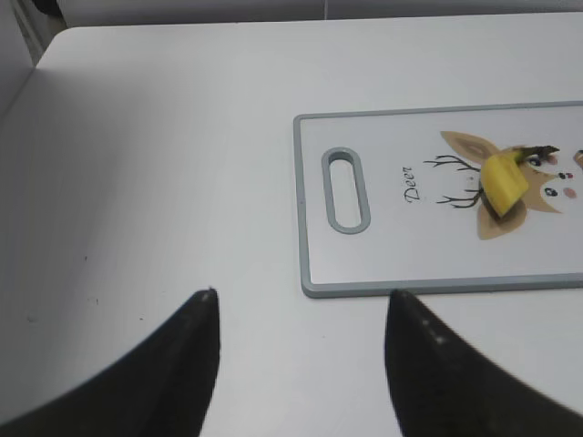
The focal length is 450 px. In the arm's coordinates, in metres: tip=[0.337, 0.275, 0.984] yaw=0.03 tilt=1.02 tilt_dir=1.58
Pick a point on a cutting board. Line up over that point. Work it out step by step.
Cutting board: at (410, 225)
Where the gripper would land: below the image
Error right in the image ≈ 0.111 m
Error up in the image ≈ 0.190 m
Image right, in the arm's axes = (cos(yaw), sin(yaw)) = (cos(0.03), sin(0.03)) = (1.000, 0.030)
Image up, in the arm's axes = (-sin(yaw), cos(yaw)) = (-0.030, 1.000)
Move = error right × image right + error up × image up = 0.111 × (1.000, 0.030) + 0.190 × (-0.030, 1.000) = (0.105, 0.193) m
New position = tip + move = (0.337, 0.275) + (0.105, 0.193) = (0.442, 0.468) m
Distance to move = √(0.105² + 0.193²) = 0.220 m
Lined up already (within 0.02 m)? 0.220 ≥ 0.02, so no
